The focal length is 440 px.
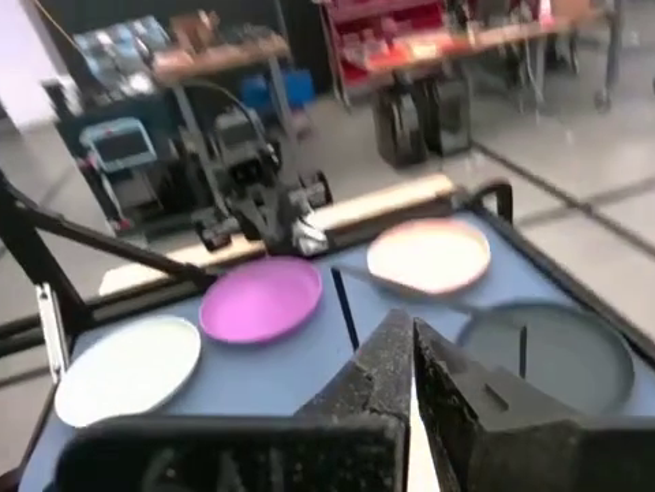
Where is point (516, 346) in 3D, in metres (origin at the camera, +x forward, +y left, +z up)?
(0.520, -0.230, -0.122)

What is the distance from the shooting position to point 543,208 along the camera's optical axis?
2319 millimetres

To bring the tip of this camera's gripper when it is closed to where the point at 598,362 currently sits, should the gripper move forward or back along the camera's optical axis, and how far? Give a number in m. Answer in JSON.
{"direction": "forward", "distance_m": 0.361}

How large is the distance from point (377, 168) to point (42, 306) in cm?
270.6

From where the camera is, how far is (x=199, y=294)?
30.48 inches

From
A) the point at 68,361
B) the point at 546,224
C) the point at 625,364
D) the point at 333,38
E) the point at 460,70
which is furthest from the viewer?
the point at 333,38

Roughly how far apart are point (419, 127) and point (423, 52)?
0.509 meters

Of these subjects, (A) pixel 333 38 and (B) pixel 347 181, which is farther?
(A) pixel 333 38

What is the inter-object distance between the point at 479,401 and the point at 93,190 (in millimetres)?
3045

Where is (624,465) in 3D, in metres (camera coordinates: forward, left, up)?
(0.034, -0.024, -0.018)

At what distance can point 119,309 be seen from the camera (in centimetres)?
76.5

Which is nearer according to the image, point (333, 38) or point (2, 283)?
point (2, 283)

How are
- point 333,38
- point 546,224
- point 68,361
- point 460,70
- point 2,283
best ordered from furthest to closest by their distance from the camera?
point 333,38
point 460,70
point 2,283
point 546,224
point 68,361

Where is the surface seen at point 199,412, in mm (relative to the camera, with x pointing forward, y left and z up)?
(553, 156, -204)

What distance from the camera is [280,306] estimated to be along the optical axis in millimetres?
688

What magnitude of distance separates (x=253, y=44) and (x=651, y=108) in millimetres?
2922

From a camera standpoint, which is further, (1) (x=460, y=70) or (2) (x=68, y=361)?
(1) (x=460, y=70)

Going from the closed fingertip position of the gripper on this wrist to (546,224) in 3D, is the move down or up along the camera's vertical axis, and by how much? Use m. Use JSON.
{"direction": "up", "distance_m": 0.127}

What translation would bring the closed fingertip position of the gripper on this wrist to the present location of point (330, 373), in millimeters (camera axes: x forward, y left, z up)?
(452, 13, -143)

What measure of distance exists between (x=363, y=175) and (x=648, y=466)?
124.14 inches

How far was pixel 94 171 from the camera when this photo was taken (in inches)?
105.98

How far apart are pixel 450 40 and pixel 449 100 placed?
491 millimetres

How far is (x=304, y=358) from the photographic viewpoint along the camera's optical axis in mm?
590

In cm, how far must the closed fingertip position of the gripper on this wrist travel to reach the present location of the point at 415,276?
58.0

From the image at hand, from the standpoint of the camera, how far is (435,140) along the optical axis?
312.2 cm

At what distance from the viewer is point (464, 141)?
3212 mm

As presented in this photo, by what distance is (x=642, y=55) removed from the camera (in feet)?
12.435
